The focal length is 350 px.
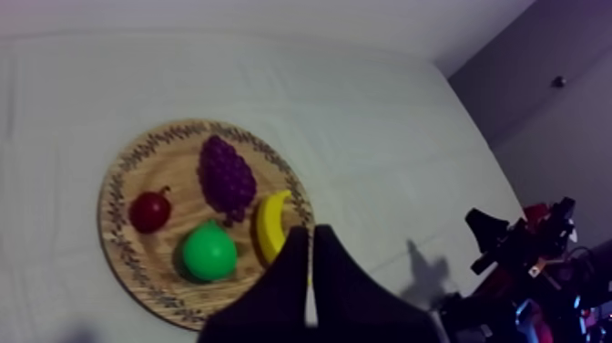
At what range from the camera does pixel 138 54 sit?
592 millimetres

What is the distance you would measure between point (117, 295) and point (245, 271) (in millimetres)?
188

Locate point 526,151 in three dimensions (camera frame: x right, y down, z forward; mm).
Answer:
(961, -98, 1315)

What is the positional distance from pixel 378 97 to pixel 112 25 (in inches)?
27.44

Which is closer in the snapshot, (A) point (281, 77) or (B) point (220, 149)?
(B) point (220, 149)

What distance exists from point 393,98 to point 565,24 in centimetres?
92.5

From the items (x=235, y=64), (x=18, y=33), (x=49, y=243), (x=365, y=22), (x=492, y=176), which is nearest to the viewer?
(x=49, y=243)

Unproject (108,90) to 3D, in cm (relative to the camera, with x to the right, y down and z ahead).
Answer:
(-33.6, -14.3, 52.3)

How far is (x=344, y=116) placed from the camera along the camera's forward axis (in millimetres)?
820

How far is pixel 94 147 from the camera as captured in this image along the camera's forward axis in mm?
464

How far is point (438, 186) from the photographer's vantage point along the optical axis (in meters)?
0.861

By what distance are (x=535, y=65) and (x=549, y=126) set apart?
0.267 m

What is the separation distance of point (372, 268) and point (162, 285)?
35.9 centimetres

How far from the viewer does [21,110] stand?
0.412 m

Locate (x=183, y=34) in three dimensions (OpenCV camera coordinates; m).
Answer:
(-0.260, -0.298, 0.678)

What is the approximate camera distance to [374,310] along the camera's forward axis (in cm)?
7.4

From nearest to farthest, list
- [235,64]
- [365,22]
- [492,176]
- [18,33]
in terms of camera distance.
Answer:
1. [18,33]
2. [235,64]
3. [365,22]
4. [492,176]

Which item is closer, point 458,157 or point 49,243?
point 49,243

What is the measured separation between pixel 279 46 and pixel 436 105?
0.601 metres

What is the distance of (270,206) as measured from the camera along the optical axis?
54.2 cm

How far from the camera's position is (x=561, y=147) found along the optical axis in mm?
1189

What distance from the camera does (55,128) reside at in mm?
438
